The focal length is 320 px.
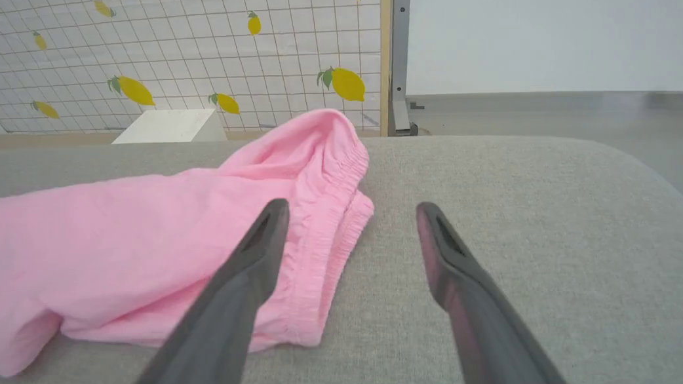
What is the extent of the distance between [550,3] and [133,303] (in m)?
0.925

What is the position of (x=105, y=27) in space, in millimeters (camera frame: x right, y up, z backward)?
(-520, 361, -684)

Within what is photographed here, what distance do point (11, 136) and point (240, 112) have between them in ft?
2.537

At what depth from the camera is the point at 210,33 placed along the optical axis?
67.0 centimetres

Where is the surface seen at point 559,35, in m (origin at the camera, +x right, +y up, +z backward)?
(0.520, 0.372, -0.745)

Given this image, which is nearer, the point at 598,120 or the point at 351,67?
the point at 351,67

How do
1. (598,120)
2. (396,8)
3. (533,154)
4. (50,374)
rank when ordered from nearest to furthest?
1. (50,374)
2. (533,154)
3. (396,8)
4. (598,120)

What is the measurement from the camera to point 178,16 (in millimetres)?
653

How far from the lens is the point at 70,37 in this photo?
2.325ft

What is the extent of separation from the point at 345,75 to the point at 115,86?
22.88 inches

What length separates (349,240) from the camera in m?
0.220

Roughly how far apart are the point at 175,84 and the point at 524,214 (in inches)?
31.27

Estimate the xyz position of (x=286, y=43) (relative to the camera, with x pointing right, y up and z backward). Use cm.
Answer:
(-11.5, 31.2, -66.7)

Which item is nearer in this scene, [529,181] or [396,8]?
[529,181]

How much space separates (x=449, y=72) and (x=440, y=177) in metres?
0.656

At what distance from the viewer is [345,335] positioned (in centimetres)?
19.3

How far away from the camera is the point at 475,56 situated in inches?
31.58

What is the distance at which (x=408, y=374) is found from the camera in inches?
6.97

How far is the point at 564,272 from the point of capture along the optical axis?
8.51 inches

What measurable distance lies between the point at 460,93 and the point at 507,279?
76.8 centimetres

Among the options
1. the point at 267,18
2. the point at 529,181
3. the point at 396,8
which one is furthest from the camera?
the point at 396,8

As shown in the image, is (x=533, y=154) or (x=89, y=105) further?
(x=89, y=105)

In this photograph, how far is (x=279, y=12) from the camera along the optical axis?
62.5cm
